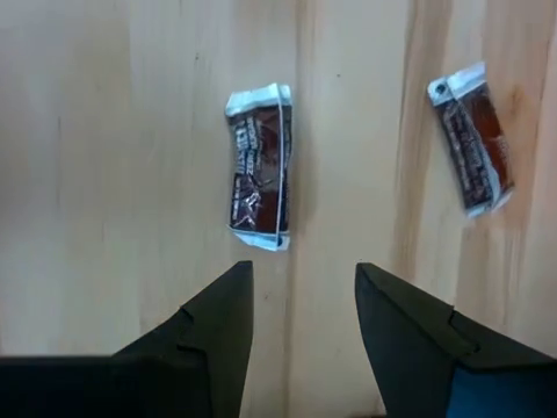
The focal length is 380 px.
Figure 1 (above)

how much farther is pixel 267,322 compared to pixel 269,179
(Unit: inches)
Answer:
1.1 in
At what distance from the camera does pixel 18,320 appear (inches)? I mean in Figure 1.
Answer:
6.8 in
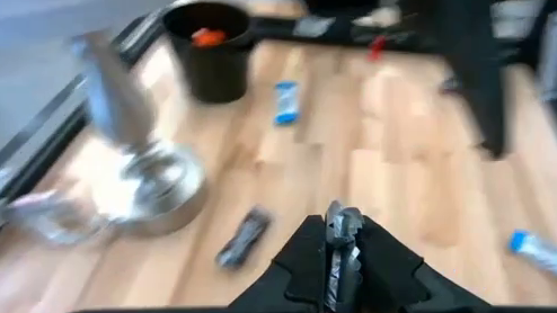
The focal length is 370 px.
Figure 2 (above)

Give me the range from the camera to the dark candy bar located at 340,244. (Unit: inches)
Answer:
3.5 in
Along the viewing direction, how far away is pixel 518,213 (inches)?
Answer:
17.1 in
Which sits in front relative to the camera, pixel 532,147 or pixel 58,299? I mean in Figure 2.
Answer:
pixel 58,299
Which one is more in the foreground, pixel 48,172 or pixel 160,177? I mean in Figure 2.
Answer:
pixel 160,177
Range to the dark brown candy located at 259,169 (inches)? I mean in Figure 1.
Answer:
6.7 in
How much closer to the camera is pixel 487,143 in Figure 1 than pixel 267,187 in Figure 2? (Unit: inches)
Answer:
11.3 in
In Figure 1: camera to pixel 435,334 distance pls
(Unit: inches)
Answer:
2.6 in
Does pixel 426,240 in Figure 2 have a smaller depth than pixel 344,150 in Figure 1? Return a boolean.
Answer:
false
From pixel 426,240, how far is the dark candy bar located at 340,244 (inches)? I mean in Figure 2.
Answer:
14.6 in
